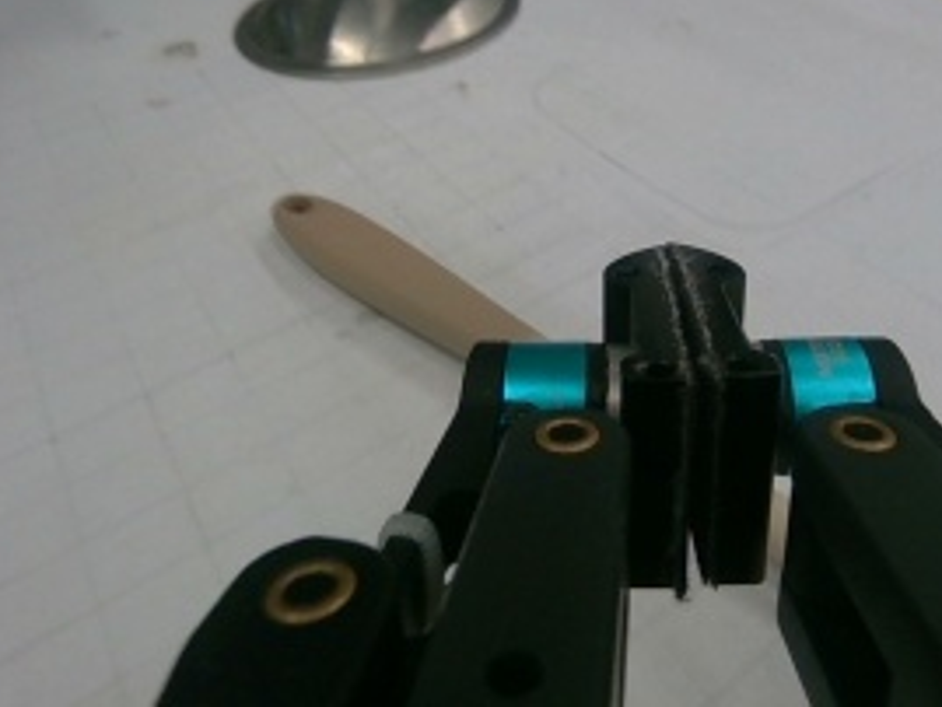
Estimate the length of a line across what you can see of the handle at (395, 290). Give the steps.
Actual size ≈ 2.1 cm
Opposite edges: (383, 312), (419, 252)
Apparent size = √((419 − 383)² + (312 − 252)²) = 70 px
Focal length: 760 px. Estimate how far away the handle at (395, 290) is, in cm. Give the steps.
Depth = focal length × actual size / apparent size = 760 × 2.1 / 70 = 22.8 cm
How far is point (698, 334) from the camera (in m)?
0.08
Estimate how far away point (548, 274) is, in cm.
24.6
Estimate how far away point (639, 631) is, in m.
0.16
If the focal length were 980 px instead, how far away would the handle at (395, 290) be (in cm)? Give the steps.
Depth = focal length × actual size / apparent size = 980 × 2.1 / 70 = 29.4 cm
